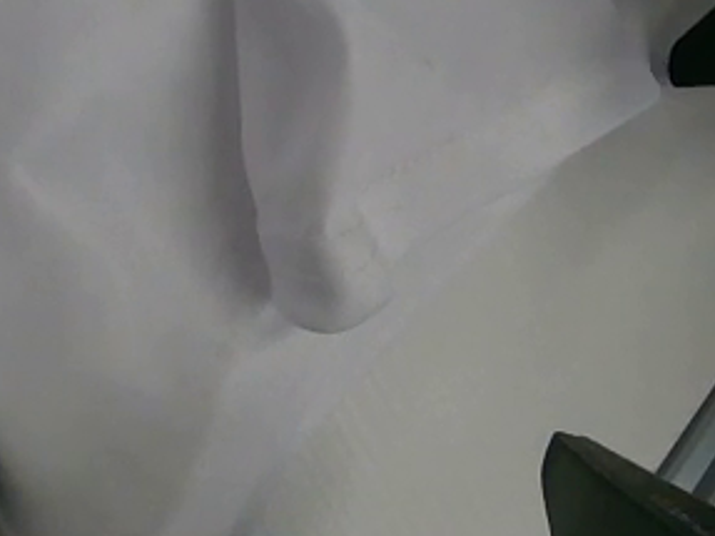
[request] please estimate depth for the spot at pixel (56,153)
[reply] 161 mm.
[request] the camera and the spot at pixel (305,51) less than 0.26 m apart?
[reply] Yes.
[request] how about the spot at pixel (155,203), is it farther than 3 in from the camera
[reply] Yes.
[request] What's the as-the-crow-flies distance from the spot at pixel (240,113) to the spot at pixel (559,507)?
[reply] 88 mm.
